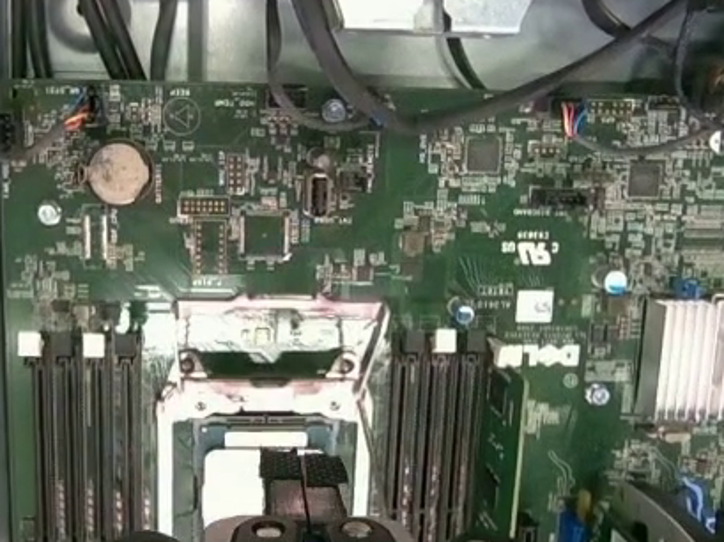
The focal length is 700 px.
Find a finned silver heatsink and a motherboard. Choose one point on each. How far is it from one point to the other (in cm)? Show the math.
Finned silver heatsink: pixel (708, 353), depth ≈ 24.5 cm
Motherboard: pixel (551, 344), depth ≈ 25.2 cm
Gap across the image ≈ 5.3 cm
Depth gap = 25.2 - 24.5 = 0.7 cm
Distance = √(gap across the image² + depth gap²) = √(5.3² + 0.7²) = 5.3 cm
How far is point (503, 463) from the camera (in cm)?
23.1
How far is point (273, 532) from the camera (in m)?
0.115
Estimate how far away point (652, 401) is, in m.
0.247
